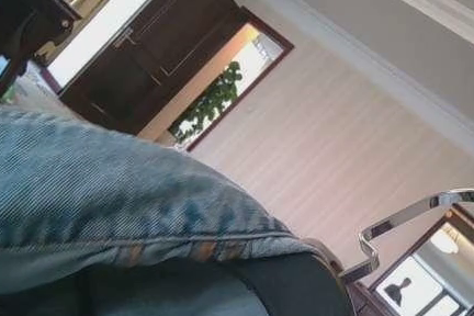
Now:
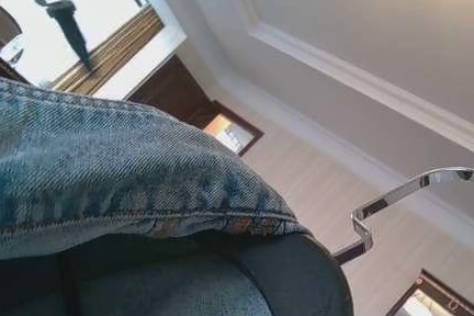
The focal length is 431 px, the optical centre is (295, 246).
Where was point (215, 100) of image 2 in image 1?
[243, 6]
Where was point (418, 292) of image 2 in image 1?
[447, 225]
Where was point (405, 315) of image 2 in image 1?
[431, 247]
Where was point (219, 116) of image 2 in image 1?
[248, 25]
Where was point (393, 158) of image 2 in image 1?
[434, 80]
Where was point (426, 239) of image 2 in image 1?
[460, 170]
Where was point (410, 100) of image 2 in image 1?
[461, 13]
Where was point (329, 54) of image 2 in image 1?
out of view
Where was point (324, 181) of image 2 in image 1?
[356, 102]
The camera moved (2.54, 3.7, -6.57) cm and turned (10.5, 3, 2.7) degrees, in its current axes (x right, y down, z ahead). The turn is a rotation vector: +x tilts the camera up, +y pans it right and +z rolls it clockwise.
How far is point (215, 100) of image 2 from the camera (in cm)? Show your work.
Match in image 1: (243, 6)
Lens distortion: small
Without the rotation = (243, 6) rotated by (-10.5, -3, -2.7) degrees = (216, 102)
Shift in y = 102 - 100 = 2 px, too small to triangulate
Depth by eye ≈ 518.1 cm
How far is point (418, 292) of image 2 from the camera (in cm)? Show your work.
Match in image 1: (447, 225)
Lens distortion: small
Without the rotation = (447, 225) rotated by (-10.5, -3, -2.7) degrees = (424, 297)
Shift in x = 424 - 418 = 6 px, too small to triangulate
Depth by eye ≈ 354.4 cm
